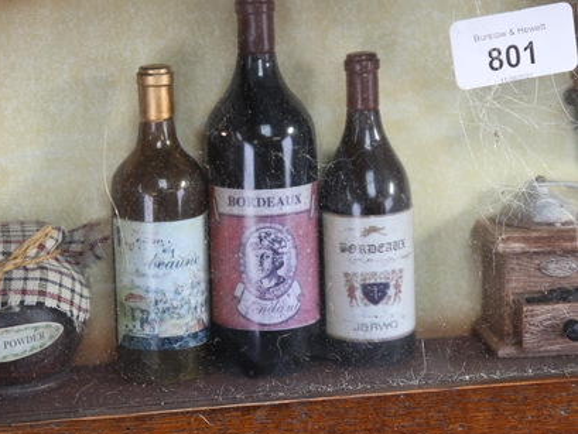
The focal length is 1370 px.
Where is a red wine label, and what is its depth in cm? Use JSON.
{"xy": [264, 257], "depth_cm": 42.0}
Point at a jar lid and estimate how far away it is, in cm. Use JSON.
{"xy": [16, 274], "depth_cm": 42.1}
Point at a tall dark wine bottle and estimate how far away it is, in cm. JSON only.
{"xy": [262, 207], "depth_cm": 41.7}
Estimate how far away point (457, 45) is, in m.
0.42
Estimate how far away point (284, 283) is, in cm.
42.1
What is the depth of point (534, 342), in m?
0.43
